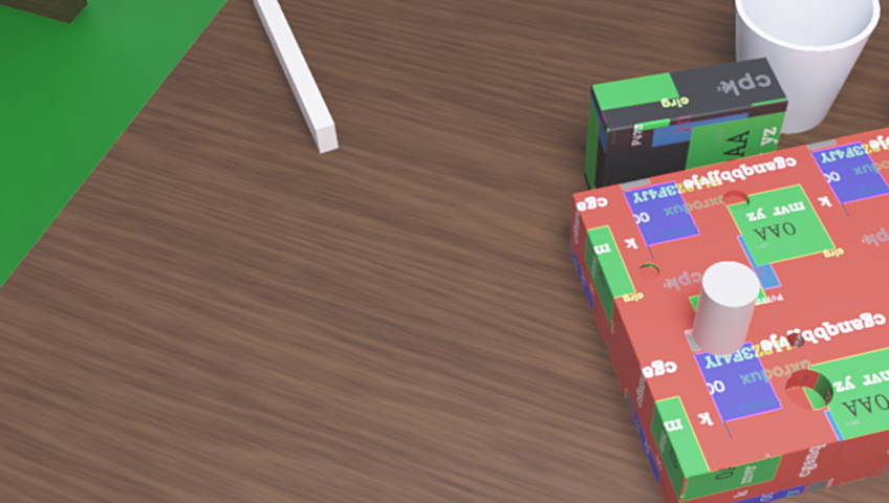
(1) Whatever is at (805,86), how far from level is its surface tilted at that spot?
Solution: About 81 deg
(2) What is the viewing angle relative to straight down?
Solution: About 38 deg
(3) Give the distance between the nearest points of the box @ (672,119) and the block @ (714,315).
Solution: About 0.4 inches
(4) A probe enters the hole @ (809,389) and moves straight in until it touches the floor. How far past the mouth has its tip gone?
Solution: About 0.7 inches
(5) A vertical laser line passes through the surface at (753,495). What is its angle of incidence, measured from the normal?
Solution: About 90 deg
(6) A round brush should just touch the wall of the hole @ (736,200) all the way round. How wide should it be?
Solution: About 0.6 inches
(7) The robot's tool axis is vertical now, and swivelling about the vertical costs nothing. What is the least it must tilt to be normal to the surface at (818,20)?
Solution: About 81 deg
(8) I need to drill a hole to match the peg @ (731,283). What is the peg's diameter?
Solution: About 1.0 inches
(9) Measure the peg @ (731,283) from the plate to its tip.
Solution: About 1.7 inches
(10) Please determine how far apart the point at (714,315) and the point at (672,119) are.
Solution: About 5.2 inches
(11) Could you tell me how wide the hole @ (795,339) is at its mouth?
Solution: About 0.4 inches
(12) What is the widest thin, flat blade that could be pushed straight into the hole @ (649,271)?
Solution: About 0.4 inches
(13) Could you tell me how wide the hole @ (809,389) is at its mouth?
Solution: About 0.9 inches
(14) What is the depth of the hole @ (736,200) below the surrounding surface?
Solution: About 0.2 inches
